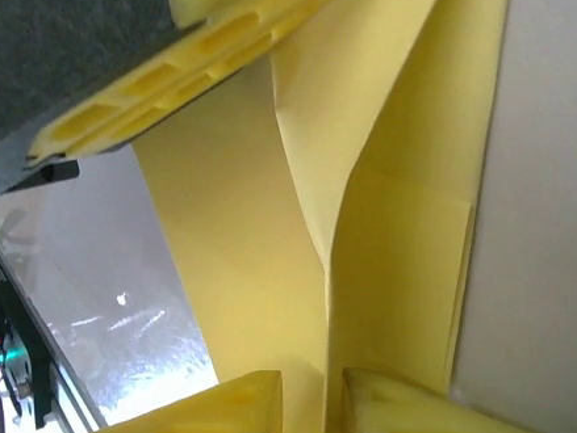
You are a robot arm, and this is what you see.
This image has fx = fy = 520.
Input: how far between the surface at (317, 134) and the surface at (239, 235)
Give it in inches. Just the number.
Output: 1.5
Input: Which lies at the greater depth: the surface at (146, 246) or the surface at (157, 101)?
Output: surface at (146, 246)
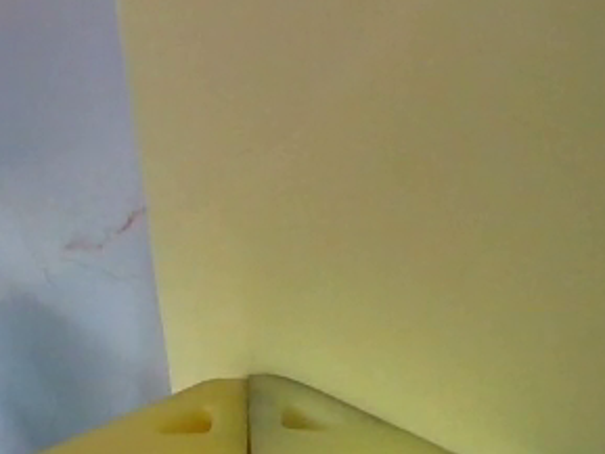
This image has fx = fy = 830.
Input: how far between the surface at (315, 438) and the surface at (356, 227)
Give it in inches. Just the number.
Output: 0.8
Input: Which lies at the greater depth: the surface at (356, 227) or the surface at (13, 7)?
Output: surface at (13, 7)
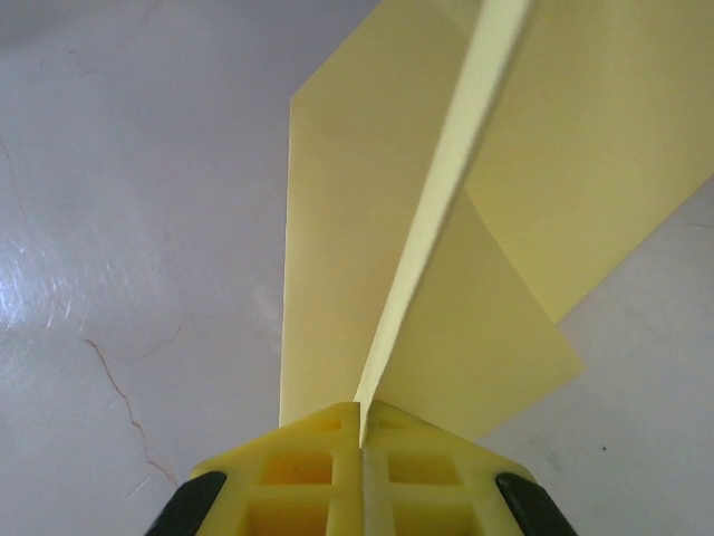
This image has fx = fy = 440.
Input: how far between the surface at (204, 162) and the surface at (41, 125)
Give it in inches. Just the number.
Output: 3.5
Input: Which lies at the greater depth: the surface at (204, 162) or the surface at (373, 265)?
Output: surface at (204, 162)
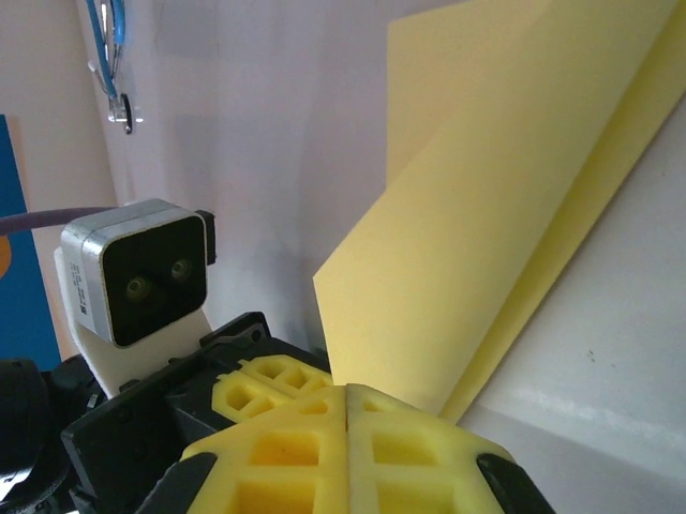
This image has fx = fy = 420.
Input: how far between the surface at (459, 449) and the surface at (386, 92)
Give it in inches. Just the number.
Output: 4.2
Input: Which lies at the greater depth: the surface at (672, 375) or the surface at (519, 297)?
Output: surface at (519, 297)
